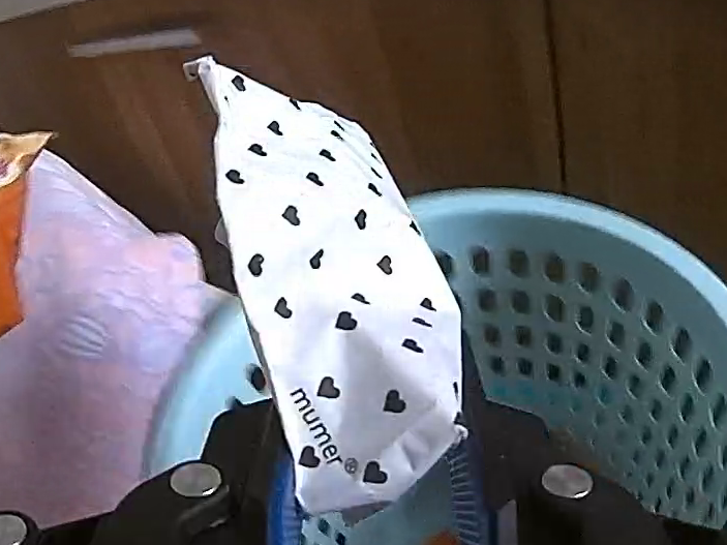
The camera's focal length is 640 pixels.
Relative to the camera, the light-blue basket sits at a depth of 0.240 m.
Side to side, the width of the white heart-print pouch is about 0.032 m.
